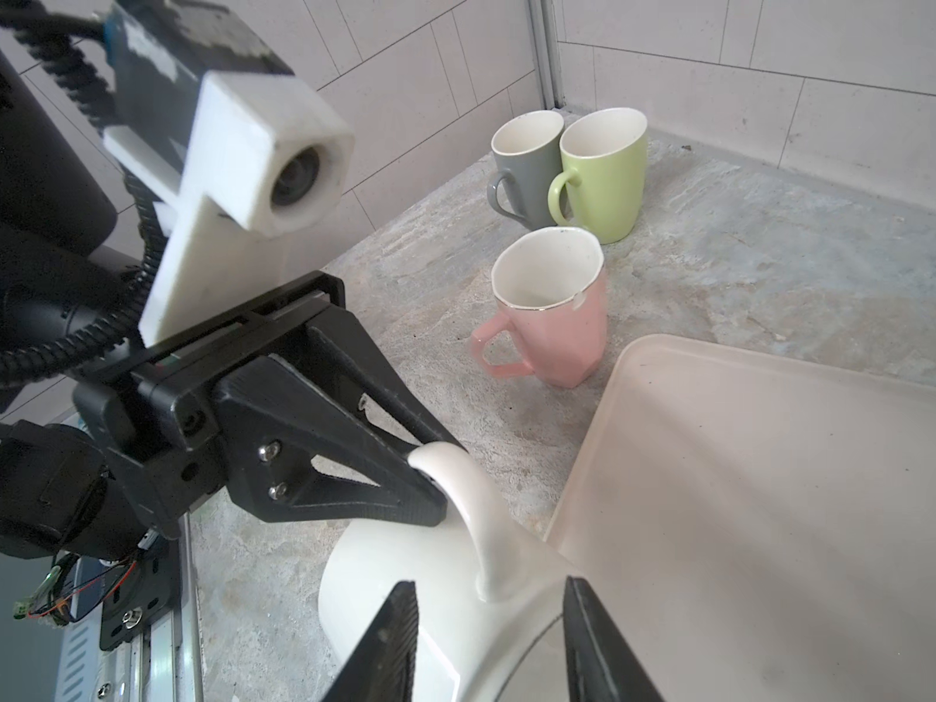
Prompt: In this image, is the pink mug @ (549, 316) less than 4 inches from the tips of the fingers?
Response: nope

